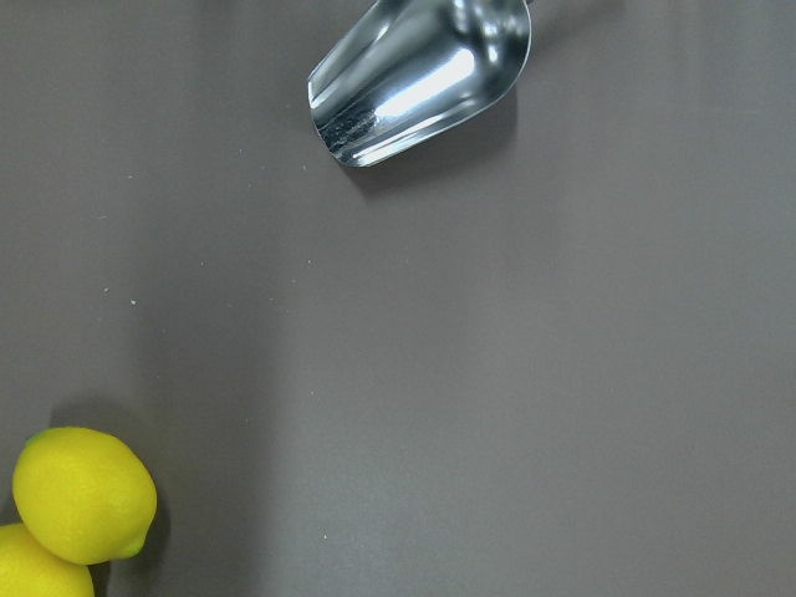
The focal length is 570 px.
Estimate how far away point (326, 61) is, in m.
0.362
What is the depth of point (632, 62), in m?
0.391
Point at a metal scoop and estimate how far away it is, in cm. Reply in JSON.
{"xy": [421, 65], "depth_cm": 36.1}
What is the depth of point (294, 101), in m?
0.386
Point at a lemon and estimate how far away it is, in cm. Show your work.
Location: (83, 491)
Endpoints: (15, 470), (150, 521)
Apparent size = √((150 - 15)² + (521 - 470)²) = 144 px
Actual size ≈ 8.0 cm
Distance from the camera = focal length · actual size / apparent size = 570 · 8.0 / 144 = 31.7 cm
